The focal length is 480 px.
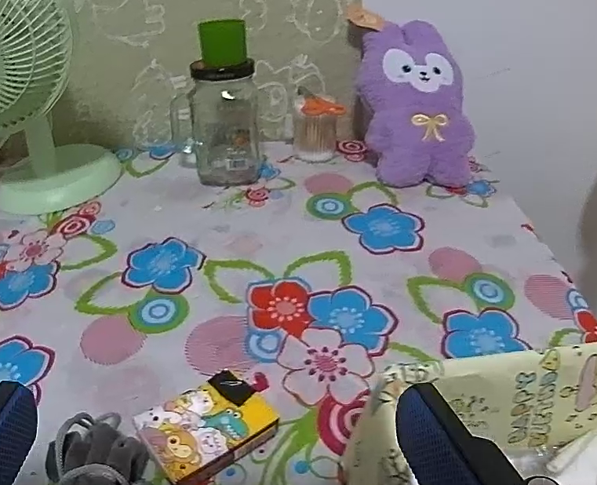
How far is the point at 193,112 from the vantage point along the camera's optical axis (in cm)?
51.3

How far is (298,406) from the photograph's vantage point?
0.304 m

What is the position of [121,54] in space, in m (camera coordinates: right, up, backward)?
(-0.233, 0.261, -0.595)

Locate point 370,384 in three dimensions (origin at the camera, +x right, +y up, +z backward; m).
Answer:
(0.051, -0.096, -0.320)

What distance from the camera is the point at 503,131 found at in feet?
2.280

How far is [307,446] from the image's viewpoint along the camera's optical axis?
278 mm

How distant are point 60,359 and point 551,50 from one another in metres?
0.750

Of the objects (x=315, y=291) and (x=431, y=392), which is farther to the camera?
(x=315, y=291)

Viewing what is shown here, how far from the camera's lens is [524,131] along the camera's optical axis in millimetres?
697

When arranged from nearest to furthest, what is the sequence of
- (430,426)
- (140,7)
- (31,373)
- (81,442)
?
(430,426)
(81,442)
(31,373)
(140,7)

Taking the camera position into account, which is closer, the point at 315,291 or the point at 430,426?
the point at 430,426

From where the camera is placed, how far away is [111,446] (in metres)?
0.239

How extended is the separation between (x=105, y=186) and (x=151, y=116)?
0.485 feet

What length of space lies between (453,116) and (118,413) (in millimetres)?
479

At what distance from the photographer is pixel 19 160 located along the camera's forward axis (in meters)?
0.637

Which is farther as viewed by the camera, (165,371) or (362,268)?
(362,268)

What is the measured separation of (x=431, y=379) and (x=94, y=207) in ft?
1.460

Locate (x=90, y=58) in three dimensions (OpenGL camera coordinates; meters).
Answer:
(-0.279, 0.260, -0.591)

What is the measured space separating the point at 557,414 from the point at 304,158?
0.462 metres

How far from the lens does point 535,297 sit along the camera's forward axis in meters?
0.400

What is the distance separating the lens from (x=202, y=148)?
20.89 inches

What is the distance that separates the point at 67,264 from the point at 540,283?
0.451m

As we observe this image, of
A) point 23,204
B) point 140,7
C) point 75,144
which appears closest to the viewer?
point 23,204
